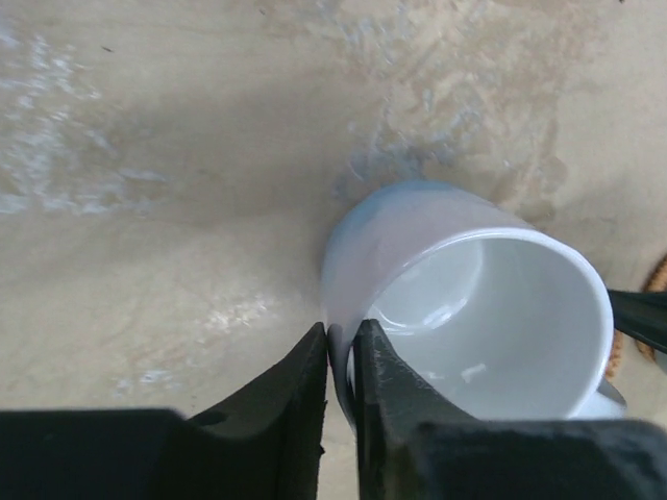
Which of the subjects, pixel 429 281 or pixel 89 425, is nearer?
pixel 89 425

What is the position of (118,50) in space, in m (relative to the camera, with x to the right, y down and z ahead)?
(-0.076, -0.071, 0.165)

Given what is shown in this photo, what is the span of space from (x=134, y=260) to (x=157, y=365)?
5.0cm

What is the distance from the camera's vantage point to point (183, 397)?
0.215m

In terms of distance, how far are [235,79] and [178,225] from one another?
6.2 cm

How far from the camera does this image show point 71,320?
0.192 m

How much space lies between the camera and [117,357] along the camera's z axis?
0.660ft

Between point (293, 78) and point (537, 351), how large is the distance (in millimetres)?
142

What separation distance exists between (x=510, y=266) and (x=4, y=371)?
0.695ft

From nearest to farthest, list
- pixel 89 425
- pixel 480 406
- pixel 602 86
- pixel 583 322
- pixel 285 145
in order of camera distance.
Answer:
pixel 89 425 < pixel 583 322 < pixel 480 406 < pixel 285 145 < pixel 602 86

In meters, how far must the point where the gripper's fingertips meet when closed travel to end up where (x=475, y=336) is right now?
0.070

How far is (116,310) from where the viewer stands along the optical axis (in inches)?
7.65

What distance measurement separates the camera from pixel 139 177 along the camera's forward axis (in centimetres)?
18.0

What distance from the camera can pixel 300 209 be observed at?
0.199 metres

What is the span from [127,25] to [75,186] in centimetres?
6.2

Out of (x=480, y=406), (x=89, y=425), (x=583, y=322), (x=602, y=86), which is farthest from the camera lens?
(x=602, y=86)

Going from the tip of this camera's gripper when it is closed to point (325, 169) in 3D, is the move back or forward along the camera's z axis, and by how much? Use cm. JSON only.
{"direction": "forward", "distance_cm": 4.7}

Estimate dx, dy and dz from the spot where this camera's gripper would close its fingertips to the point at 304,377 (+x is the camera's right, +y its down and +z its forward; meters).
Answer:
(-0.011, 0.000, -0.053)

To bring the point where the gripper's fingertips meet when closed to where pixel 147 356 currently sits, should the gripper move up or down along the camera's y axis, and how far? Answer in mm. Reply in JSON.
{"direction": "down", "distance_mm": 21}

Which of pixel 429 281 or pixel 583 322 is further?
pixel 429 281

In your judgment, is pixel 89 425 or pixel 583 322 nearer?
pixel 89 425

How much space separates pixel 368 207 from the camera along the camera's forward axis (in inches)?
7.35

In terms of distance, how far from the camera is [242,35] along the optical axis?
6.76 inches

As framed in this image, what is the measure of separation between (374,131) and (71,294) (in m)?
0.142

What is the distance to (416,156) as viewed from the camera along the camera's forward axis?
0.666 feet

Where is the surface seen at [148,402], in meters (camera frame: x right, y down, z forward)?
(-0.084, 0.070, 0.212)

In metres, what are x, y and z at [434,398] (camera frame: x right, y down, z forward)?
(0.019, 0.027, 0.081)
